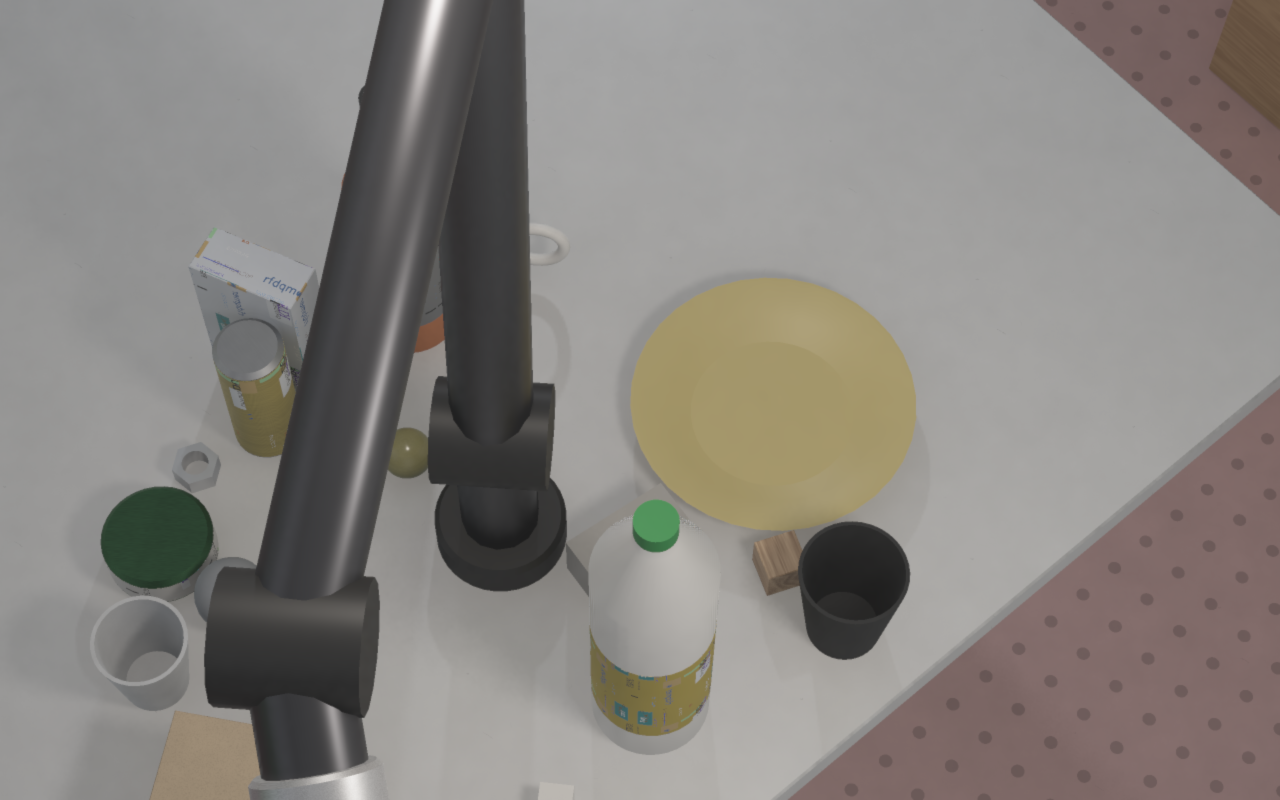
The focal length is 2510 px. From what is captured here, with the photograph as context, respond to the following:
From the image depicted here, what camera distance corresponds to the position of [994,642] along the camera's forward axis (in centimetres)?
269.4

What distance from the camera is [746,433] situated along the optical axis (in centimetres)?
196.7

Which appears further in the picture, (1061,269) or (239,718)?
(1061,269)

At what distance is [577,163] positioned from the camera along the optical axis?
82.24 inches

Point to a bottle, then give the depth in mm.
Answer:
[652, 629], 1639 mm

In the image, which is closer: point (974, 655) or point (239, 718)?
point (239, 718)

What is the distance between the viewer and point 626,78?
6.987ft

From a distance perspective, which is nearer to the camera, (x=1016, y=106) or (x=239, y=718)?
(x=239, y=718)

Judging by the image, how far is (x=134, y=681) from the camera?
1.865 m

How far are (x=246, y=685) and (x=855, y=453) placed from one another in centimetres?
73.5

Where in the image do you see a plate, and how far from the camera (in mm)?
[773,404], 1979 mm

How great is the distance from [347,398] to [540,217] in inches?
29.32

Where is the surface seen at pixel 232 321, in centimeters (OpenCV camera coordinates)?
(-30.8, -5.9, 189.4)

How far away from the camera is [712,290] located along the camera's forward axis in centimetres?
200.5

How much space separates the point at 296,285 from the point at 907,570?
492 mm

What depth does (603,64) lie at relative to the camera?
7.009 feet

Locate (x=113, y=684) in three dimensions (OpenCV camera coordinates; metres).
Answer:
(-0.380, 0.205, 1.808)

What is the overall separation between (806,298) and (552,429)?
30.6 cm

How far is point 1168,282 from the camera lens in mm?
2040
